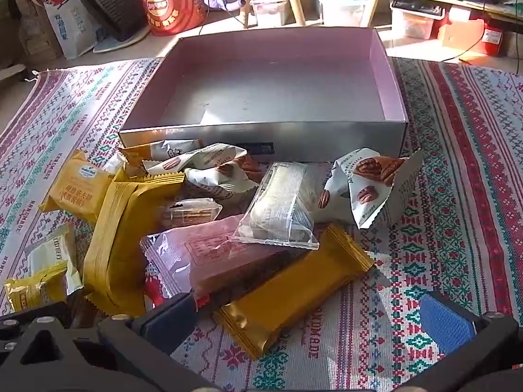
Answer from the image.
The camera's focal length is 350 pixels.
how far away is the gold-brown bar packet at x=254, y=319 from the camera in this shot 207 millimeters.
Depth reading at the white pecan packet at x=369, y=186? 224 millimeters.
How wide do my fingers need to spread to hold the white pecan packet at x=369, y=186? 64 millimeters.
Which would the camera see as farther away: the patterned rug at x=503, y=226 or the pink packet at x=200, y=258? The patterned rug.
